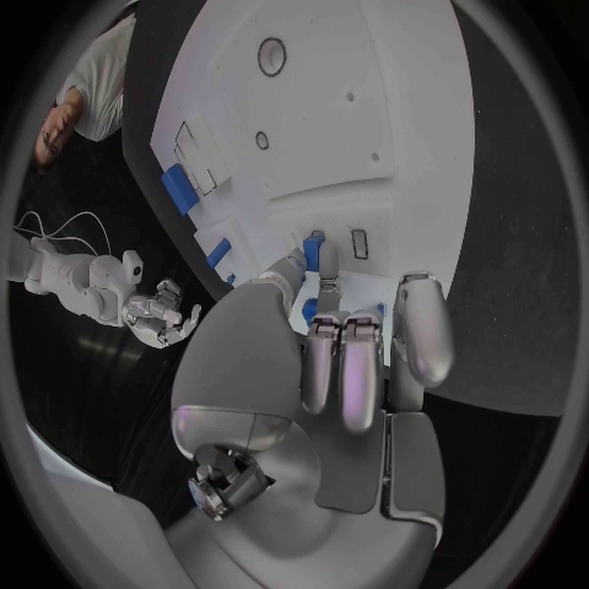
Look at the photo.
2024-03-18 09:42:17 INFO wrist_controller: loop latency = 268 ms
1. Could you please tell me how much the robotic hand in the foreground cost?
I'm afraid the photo can't tell me the price of the robotic hand.
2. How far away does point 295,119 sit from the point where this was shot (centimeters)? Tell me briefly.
Around 8.5 cm.
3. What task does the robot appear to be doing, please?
Handling a small blue piece, perhaps to insert it
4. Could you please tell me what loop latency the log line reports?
268 ms
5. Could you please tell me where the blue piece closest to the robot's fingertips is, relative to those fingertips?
It is between the robot's thumb and a finger.
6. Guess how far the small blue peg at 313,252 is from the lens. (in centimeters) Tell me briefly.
It's about 13.2 cm away.
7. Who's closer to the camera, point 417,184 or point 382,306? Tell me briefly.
Point 417,184 sits closer.
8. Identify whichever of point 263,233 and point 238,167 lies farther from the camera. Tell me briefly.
It's point 263,233.
